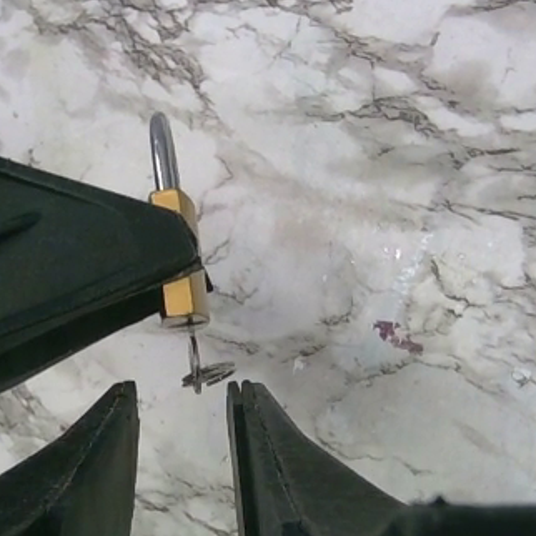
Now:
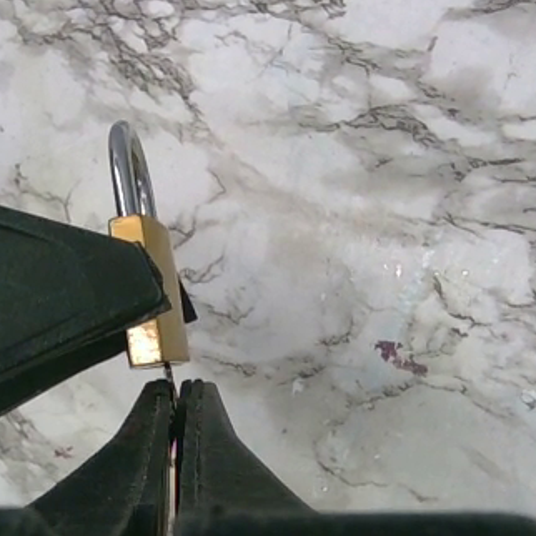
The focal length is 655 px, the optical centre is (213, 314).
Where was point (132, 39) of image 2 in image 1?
[145, 30]
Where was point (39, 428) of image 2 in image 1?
[45, 404]
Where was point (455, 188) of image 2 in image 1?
[453, 176]
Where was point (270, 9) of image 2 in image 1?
[280, 3]
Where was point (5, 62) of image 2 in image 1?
[21, 51]
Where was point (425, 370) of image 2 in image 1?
[421, 349]
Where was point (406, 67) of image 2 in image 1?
[410, 60]
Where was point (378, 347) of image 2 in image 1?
[377, 326]
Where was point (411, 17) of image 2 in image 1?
[415, 13]
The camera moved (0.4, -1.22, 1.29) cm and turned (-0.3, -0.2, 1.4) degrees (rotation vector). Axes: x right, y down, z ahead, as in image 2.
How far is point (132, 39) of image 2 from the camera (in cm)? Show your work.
In image 1: (145, 30)
Lens distortion: small
Without the rotation = (145, 30) rotated by (0.3, 0.2, -1.4) degrees = (140, 28)
Disparity in y = 28 − 39 = -11 px
Pixels from centre = 28 − 314 = -286 px
Depth = (focal length × move down − pixels from centre × move ahead) ÷ disparity = (655 × (-1.22) − (-286) × 1.29) ÷ (-11) = (-799.1 − (-368.94)) ÷ (-11) = -430.16 ÷ (-11) = 39.1 cm
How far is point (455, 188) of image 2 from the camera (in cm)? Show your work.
In image 1: (453, 176)
Lens distortion: small
Without the rotation = (453, 176) rotated by (0.3, 0.2, -1.4) degrees = (452, 166)
Disparity in y = 166 − 188 = -22 px
Pixels from centre = 166 − 314 = -148 px
Depth = (focal length × move down − pixels from centre × move ahead) ÷ disparity = (655 × (-1.22) − (-148) × 1.29) ÷ (-22) = (-799.1 − (-190.92)) ÷ (-22) = -608.18 ÷ (-22) = 27.6 cm
